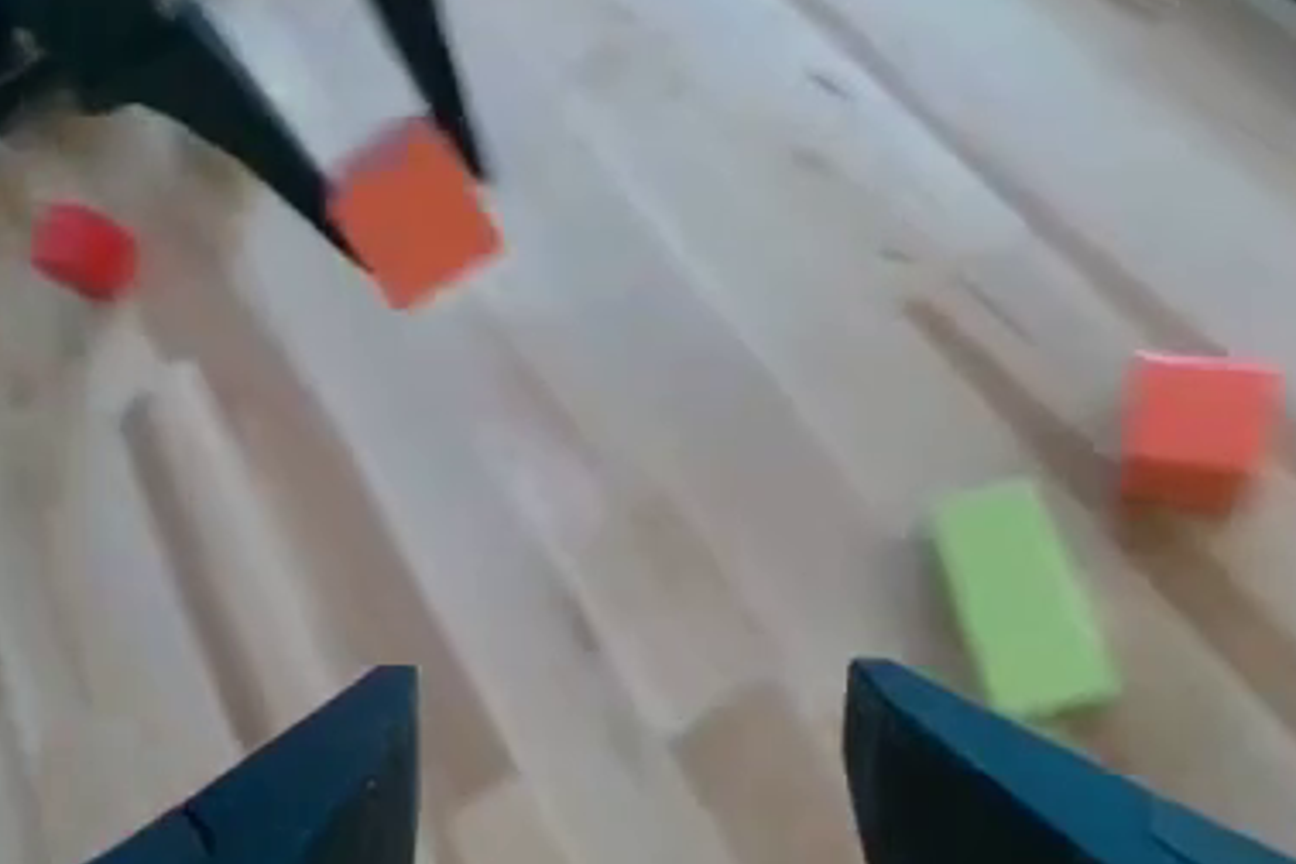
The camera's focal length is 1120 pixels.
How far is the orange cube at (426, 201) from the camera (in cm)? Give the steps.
Real span ≈ 3.4 cm
Opposite edges: (353, 251), (467, 175)
Span in pixels = sqrt((467 - 353)^2 + (251 - 175)^2) = 137 px
Depth = focal length * real span / span in pixels = 1120 * 3.4 / 137 = 27.8 cm
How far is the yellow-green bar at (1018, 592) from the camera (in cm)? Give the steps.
Real span ≈ 6.1 cm
Opposite edges: (982, 489), (1059, 709)
Span in pixels = sqrt((1059 - 982)^2 + (709 - 489)^2) = 233 px
Depth = focal length * real span / span in pixels = 1120 * 6.1 / 233 = 29.3 cm
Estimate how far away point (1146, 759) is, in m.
0.28
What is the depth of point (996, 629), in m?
0.29
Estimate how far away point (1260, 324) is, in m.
0.30
